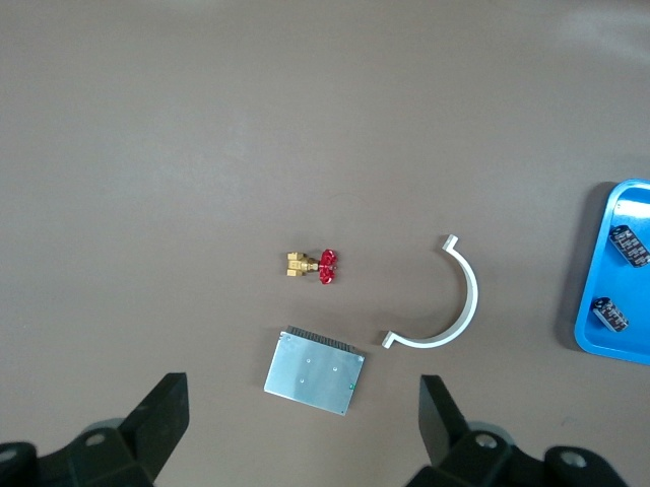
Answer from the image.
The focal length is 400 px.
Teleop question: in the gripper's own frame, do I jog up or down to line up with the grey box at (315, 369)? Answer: down
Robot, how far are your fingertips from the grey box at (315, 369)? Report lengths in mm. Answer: 441 millimeters
